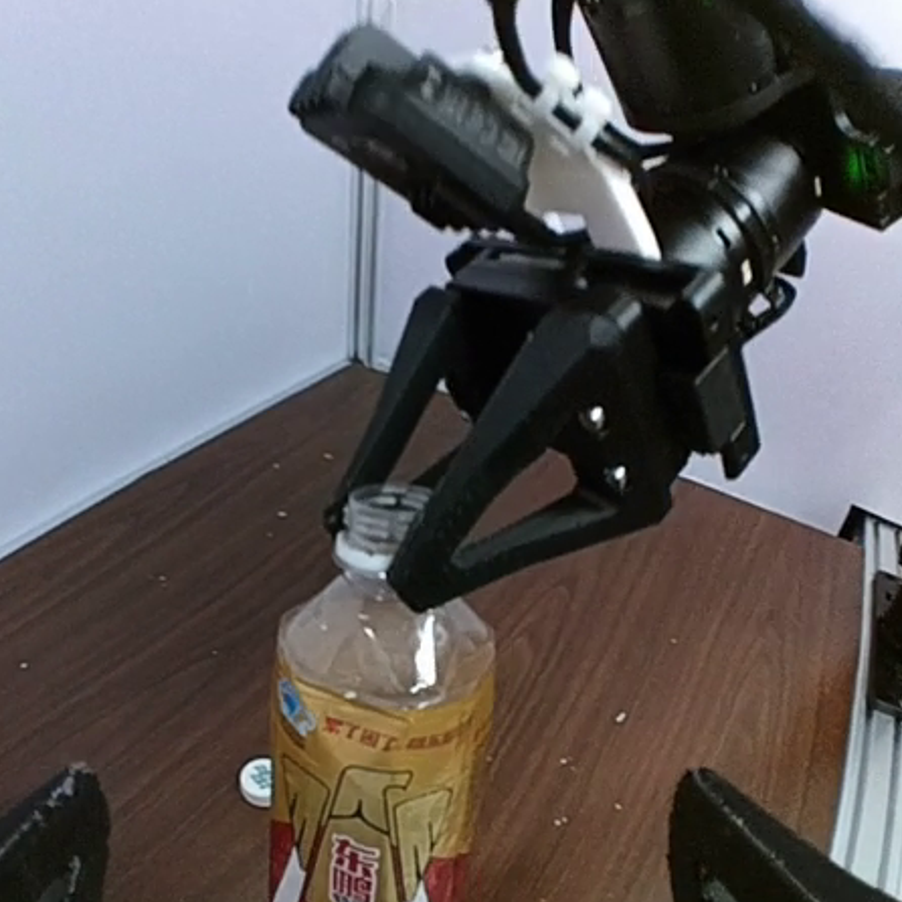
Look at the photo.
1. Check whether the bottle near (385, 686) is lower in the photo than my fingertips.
No.
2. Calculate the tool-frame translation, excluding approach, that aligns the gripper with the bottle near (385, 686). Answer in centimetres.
Move the gripper 0.1 cm left and 3.4 cm down.
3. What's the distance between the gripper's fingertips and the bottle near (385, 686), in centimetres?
Looks like 7.5 cm.
